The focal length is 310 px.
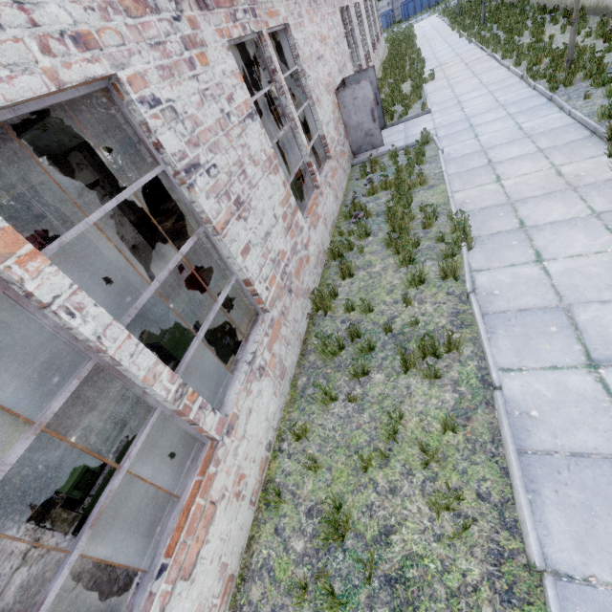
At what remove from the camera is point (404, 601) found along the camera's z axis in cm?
274

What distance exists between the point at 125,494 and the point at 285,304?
3.27 m

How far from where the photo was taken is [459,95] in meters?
12.3

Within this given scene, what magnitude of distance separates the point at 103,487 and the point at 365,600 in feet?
9.68

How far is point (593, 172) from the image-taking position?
19.3ft

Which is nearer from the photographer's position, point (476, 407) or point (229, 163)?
point (476, 407)

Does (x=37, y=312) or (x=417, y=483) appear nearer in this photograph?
(x=37, y=312)

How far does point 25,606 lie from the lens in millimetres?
3924

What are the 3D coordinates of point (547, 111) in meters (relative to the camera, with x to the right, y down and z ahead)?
(6.63, -5.35, 8.41)

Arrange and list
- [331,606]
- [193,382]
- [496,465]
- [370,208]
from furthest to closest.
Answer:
[370,208] > [193,382] > [496,465] > [331,606]

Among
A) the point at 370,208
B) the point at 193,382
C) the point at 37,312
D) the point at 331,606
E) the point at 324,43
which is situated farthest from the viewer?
the point at 324,43

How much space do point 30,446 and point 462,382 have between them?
829 centimetres

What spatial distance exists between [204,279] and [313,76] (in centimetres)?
624

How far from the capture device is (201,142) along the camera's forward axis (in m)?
3.74

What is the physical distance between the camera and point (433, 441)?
358cm

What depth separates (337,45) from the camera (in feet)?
37.8

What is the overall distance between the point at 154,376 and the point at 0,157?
17.1 feet

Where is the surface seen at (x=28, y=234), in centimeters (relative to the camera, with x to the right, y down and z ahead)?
(-1665, -427, 1834)

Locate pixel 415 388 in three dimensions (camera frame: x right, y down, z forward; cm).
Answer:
(148, 112, 413)

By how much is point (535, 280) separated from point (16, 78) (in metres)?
6.12

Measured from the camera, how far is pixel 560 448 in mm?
3088

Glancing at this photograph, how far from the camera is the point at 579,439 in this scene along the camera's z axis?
3088mm
